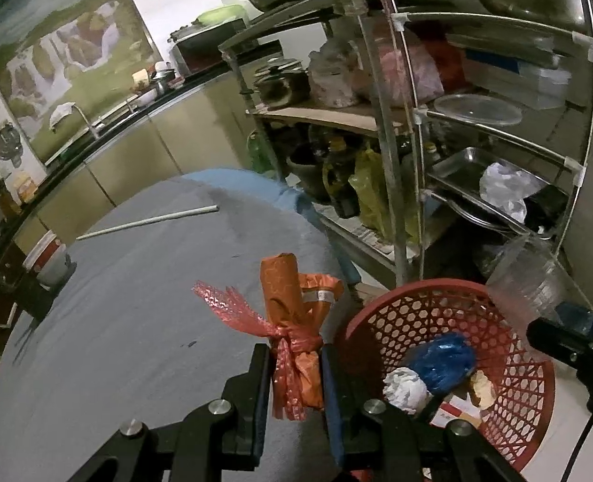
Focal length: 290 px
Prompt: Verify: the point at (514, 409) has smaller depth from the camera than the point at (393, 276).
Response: Yes.

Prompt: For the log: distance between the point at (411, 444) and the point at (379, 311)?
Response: It's about 258 mm.

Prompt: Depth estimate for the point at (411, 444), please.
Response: It's 56 mm away.

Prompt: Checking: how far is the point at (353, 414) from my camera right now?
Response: It's 71 mm away.

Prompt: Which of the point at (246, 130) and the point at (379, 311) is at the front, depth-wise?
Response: It's the point at (379, 311).

